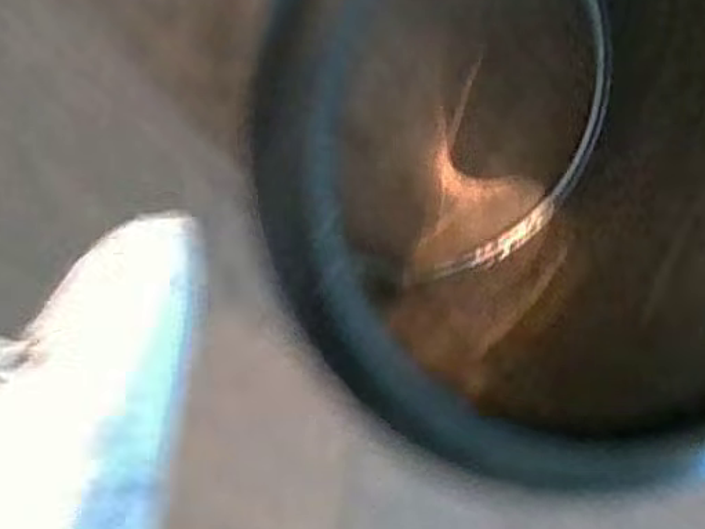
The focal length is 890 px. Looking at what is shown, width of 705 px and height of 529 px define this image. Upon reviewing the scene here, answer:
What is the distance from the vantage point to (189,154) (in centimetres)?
54.6

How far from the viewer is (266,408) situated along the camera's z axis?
0.580 m

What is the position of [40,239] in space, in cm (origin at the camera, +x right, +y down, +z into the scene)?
(-18.5, -1.4, 53.9)

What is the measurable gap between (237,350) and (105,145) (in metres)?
0.149

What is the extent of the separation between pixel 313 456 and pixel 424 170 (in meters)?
0.204

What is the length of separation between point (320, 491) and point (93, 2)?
1.110 feet

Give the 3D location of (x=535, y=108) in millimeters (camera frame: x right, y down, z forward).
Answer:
(112, -95, 540)

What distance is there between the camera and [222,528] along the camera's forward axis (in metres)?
0.591

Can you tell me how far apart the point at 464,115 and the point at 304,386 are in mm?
202

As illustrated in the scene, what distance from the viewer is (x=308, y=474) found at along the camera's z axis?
59.4 cm

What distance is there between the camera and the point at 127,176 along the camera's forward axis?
0.541m

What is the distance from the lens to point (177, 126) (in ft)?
1.782

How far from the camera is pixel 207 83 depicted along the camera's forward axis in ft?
1.778

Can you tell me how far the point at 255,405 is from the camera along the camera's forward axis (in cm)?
57.9
